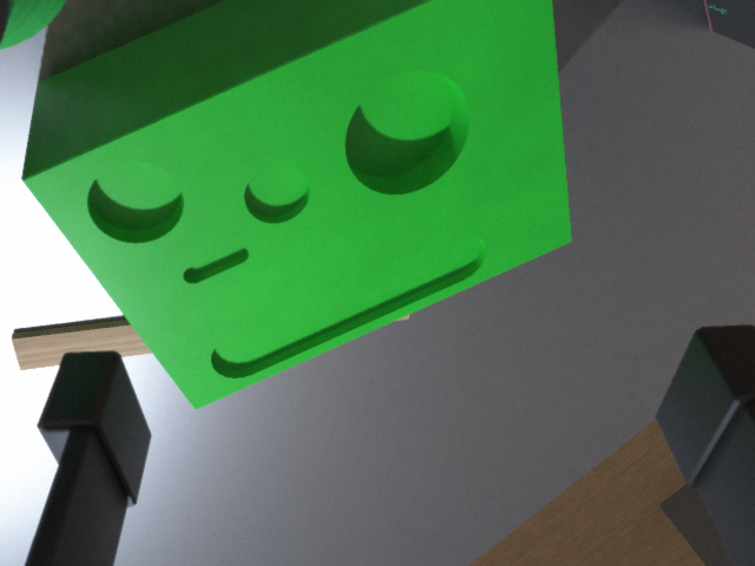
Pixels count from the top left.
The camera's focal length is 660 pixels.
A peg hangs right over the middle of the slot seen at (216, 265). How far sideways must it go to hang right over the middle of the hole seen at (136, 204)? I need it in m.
around 0.033 m
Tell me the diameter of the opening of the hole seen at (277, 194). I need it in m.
around 0.021 m
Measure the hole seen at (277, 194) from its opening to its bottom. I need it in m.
around 0.004 m
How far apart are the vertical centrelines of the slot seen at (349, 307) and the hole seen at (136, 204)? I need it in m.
around 0.086 m
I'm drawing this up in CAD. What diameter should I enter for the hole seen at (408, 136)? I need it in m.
around 0.041 m
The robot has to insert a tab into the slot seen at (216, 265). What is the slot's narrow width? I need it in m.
around 0.007 m
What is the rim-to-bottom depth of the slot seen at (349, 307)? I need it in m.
around 0.004 m
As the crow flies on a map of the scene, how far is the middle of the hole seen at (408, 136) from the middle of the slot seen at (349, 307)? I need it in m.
around 0.068 m
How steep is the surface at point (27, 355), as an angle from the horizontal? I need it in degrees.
around 0 degrees
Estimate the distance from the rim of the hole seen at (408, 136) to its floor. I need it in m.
around 0.013 m
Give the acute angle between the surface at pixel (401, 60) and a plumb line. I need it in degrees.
around 90 degrees
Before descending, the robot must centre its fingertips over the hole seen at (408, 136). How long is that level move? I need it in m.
around 0.040 m
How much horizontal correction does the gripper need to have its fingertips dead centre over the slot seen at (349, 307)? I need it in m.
around 0.070 m
